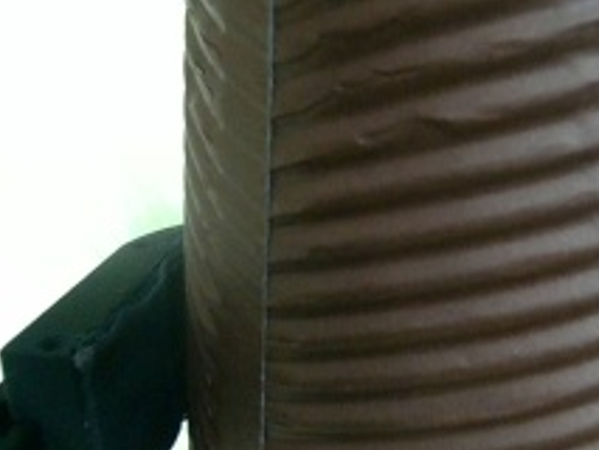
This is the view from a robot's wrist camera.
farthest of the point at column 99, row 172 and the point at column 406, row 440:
the point at column 99, row 172
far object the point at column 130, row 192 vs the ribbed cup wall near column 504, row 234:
the point at column 130, row 192
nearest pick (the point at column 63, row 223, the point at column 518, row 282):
the point at column 518, row 282
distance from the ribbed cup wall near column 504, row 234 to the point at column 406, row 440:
0.9 inches
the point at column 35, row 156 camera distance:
8.9 inches
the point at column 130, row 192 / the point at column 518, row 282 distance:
8.2 inches
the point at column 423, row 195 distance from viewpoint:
2.0 inches
